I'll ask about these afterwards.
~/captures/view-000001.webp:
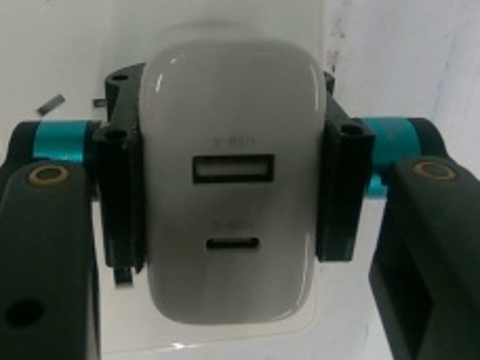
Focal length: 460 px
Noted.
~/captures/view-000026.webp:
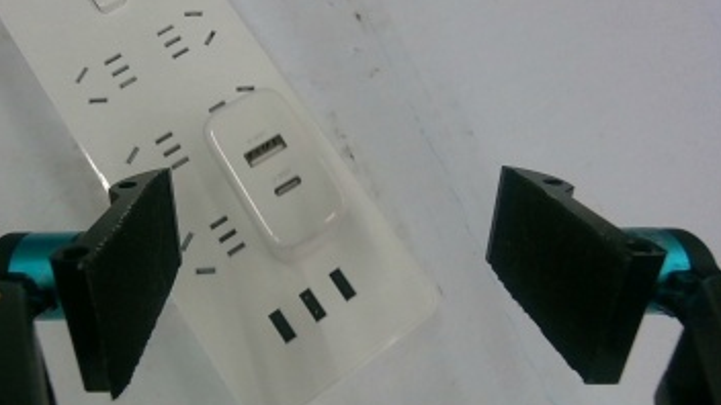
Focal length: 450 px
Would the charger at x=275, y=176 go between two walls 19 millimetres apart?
Nope.
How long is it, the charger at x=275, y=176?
65 millimetres.
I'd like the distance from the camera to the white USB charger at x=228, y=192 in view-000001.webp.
83 millimetres.
